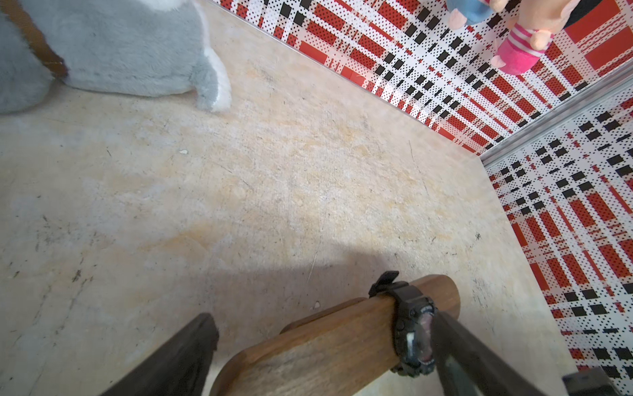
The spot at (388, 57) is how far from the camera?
0.545m
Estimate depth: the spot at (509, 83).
0.590m
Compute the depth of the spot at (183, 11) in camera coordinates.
0.210m
